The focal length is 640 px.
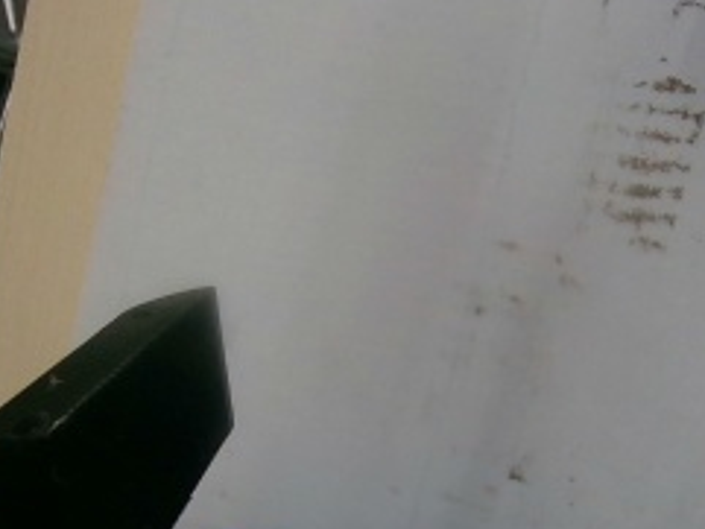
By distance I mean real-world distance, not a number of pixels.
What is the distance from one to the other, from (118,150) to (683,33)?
0.277m

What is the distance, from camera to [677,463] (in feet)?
0.811

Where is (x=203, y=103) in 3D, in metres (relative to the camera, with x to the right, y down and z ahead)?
(-0.072, -0.079, 0.333)

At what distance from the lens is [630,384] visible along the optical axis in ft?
0.835

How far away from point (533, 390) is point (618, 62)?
14.5cm

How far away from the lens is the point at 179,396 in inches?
3.50

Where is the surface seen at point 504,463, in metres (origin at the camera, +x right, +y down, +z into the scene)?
(0.068, 0.089, 0.274)

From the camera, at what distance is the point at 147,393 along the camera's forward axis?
0.269ft

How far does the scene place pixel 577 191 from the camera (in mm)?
264

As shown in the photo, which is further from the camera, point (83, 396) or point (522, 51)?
point (522, 51)

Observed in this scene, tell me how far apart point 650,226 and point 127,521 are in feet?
0.773

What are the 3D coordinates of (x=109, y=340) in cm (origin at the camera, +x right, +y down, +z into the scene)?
(-3.1, 1.0, 8.6)

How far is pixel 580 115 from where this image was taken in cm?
26.5

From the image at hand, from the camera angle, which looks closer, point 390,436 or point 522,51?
point 522,51

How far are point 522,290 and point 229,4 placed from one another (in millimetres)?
200

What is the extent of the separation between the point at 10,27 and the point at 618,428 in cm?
118.0

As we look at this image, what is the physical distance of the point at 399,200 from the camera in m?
0.295

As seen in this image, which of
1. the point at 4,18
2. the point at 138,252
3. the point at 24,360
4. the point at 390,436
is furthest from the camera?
the point at 4,18

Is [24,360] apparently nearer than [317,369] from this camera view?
No

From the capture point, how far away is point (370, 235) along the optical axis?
0.300 meters

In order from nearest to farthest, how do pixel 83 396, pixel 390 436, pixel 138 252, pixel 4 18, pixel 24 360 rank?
1. pixel 83 396
2. pixel 390 436
3. pixel 138 252
4. pixel 24 360
5. pixel 4 18

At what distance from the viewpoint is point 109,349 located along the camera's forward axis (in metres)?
0.083

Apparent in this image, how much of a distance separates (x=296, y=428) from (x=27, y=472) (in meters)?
0.253
